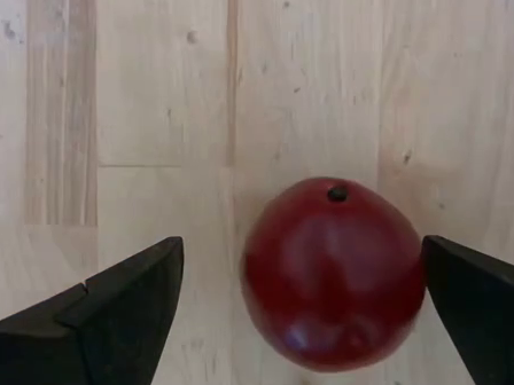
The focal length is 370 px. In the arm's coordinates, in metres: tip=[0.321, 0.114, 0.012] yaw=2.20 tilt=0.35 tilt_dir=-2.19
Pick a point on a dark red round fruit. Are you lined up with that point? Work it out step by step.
Dark red round fruit: at (333, 274)
Where the gripper would land: (301, 250)
Offset right in the picture: about 0.008 m
Offset up in the picture: about 0.001 m
Picture right, in the arm's axes = (cos(yaw), sin(yaw)) = (cos(2.20), sin(2.20)) = (-0.589, 0.808)
Picture up, in the arm's axes = (-sin(yaw), cos(yaw)) = (-0.808, -0.589)
Move = offset right * picture right + offset up * picture up = 0.008 * (-0.589, 0.808) + 0.001 * (-0.808, -0.589) = (-0.006, 0.006) m
Goal = tip + move = (0.321, 0.114) + (-0.006, 0.006) = (0.315, 0.120) m
Length of the move = sqrt((-0.006)^2 + 0.006^2) = 0.008 m
Lined up (within 0.02 m)? 0.008 < 0.02, so yes
